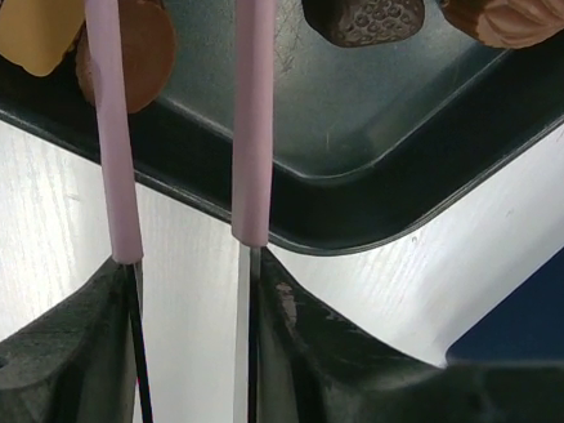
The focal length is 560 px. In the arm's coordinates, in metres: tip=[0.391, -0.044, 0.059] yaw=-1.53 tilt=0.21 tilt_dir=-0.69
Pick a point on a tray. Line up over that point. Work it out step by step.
Tray: at (406, 116)
Spot straight below the gripper: (181, 184)
Error right in the image ≈ 0.083 m
Error up in the image ≈ 0.000 m
Image right, in the arm's axes = (cos(yaw), sin(yaw)) = (cos(-1.53), sin(-1.53)) = (0.041, -0.999)
Image up, in the arm's axes = (-sin(yaw), cos(yaw)) = (0.999, 0.041)
Move = error right * image right + error up * image up = 0.083 * (0.041, -0.999) + 0.000 * (0.999, 0.041) = (0.003, -0.083) m
New position = tip + move = (0.391, -0.044) + (0.003, -0.083) = (0.394, -0.127) m
Distance to move = sqrt(0.003^2 + (-0.083)^2) = 0.083 m
Lined up already (within 0.02 m)? 0.083 >= 0.02, so no
